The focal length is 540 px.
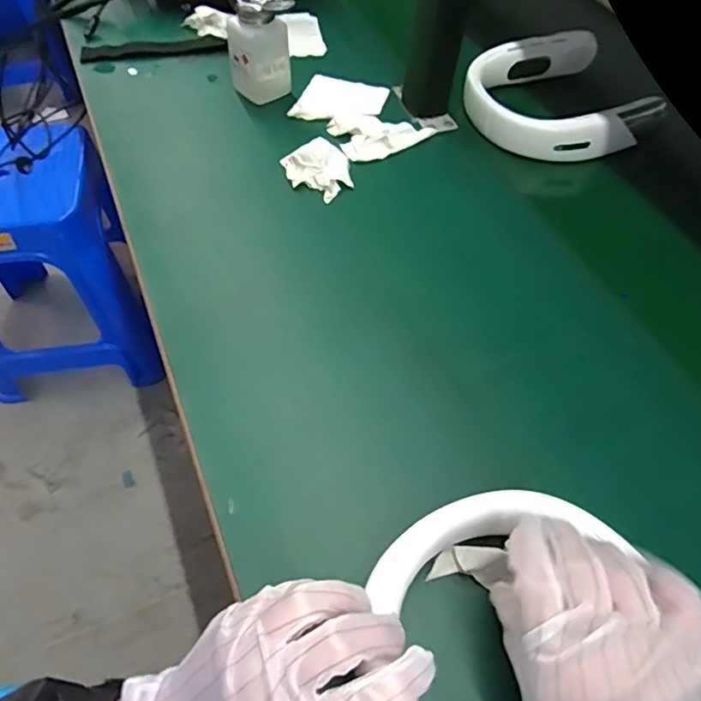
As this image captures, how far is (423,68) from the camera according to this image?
0.606 meters

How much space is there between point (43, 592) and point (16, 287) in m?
0.799

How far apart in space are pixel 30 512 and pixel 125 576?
0.833 feet

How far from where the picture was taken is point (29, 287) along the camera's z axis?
143.2 centimetres

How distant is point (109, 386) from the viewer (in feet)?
3.992

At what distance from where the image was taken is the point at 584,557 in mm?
270

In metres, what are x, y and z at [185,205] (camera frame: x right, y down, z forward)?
(-0.171, -0.151, 0.566)

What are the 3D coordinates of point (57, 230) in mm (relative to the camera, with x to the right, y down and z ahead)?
(-504, -206, 938)

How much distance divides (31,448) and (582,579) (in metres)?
1.239

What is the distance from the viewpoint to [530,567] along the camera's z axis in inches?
10.70

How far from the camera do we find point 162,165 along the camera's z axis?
1.932 feet

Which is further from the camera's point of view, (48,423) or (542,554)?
(48,423)

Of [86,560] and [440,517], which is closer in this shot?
[440,517]

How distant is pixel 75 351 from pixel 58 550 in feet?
1.319

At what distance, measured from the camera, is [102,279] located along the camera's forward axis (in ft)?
3.412

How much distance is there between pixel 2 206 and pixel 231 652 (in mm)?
970

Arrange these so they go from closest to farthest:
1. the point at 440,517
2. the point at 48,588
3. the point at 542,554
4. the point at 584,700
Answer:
the point at 584,700
the point at 542,554
the point at 440,517
the point at 48,588

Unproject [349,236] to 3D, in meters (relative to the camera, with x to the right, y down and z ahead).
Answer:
(-0.001, -0.122, 0.582)

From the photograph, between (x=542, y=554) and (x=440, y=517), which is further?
(x=440, y=517)

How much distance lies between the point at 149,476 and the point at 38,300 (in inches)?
24.55

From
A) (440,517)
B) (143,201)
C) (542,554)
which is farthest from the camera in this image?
(143,201)

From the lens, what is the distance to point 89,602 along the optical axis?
994 millimetres

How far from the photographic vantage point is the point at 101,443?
3.925ft
